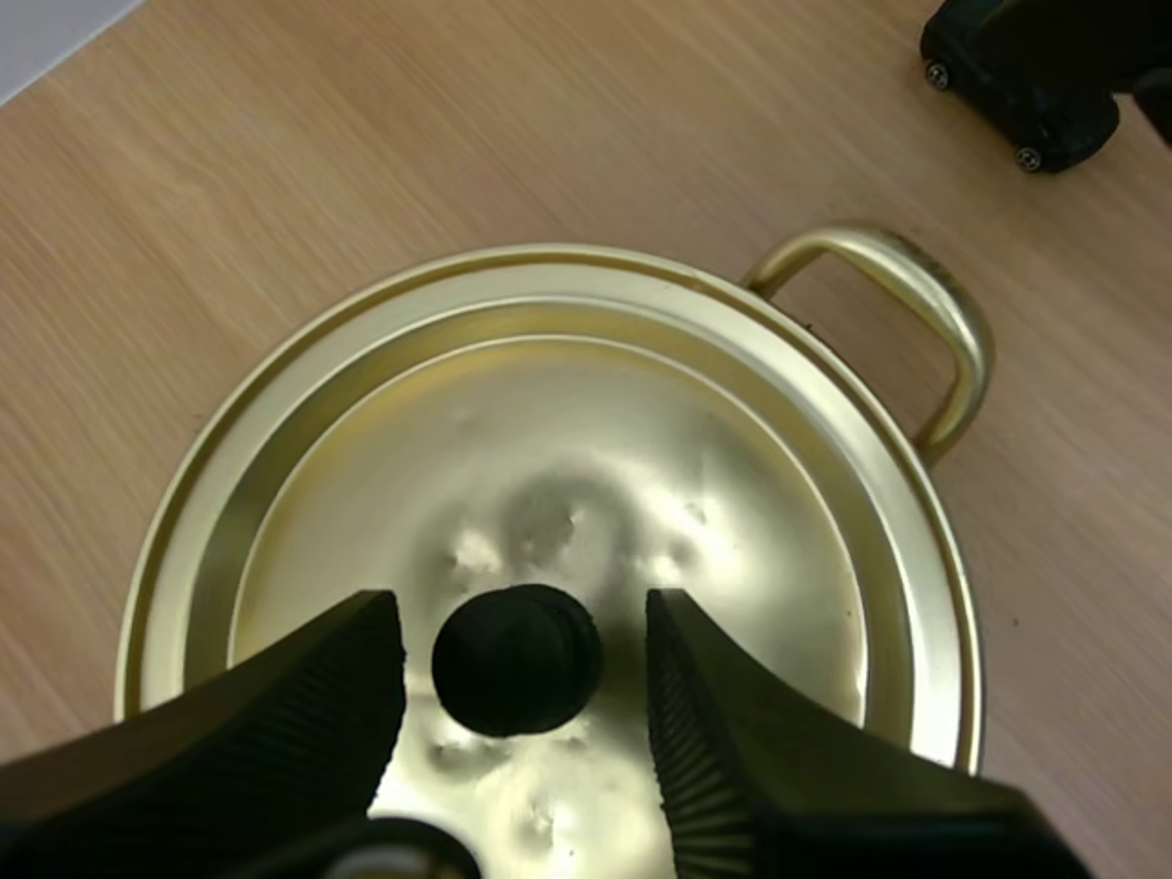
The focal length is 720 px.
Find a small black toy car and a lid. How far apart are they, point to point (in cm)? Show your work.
Small black toy car: pixel (1055, 129), depth ≈ 21.9 cm
Lid: pixel (599, 425), depth ≈ 15.7 cm
Gap in the image plane ≈ 17.0 cm
Depth gap = 21.9 − 15.7 = 6.2 cm
Distance = √(gap in the image plane² + depth gap²) = √(17.0² + 6.2²) = 18.1 cm
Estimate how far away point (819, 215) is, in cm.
23.7
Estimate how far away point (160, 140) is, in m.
0.27
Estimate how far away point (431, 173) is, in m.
0.25
